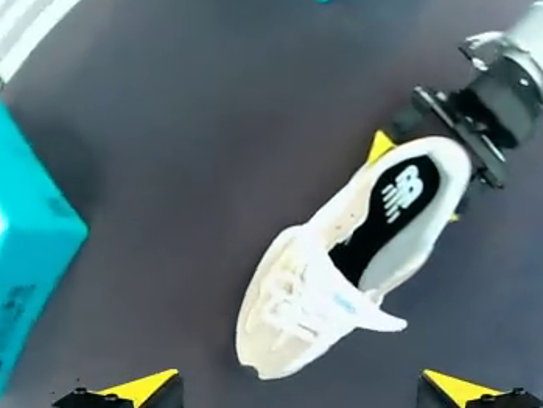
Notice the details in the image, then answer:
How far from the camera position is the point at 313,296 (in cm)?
25.3

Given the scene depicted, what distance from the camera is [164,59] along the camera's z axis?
0.381 metres

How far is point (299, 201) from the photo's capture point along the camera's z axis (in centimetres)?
35.5

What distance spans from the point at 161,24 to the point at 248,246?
32.6 centimetres

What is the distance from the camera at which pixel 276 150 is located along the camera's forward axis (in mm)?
362

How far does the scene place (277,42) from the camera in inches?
14.85

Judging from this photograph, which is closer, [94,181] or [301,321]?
[301,321]

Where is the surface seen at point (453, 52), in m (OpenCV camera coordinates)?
(0.241, -0.220, 0.371)

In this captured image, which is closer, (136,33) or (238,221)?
(238,221)

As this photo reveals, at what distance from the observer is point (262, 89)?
0.371m

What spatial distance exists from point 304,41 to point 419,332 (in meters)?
0.379

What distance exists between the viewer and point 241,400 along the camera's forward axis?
33.3 cm

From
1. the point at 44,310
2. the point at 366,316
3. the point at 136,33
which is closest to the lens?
the point at 366,316

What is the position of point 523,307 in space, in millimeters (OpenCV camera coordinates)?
(336, 127, 329)

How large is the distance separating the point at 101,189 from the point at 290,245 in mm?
240

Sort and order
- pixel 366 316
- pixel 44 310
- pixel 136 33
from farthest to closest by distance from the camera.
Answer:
1. pixel 136 33
2. pixel 44 310
3. pixel 366 316

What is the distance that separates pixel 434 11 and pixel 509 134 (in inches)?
11.23

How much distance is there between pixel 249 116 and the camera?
36.7 cm

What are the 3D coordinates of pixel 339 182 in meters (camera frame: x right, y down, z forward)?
(0.074, -0.024, 0.356)

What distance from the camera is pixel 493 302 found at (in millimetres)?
332

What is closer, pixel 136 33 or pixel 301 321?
pixel 301 321

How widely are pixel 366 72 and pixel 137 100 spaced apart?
0.280 m

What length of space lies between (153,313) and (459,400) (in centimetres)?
34.5
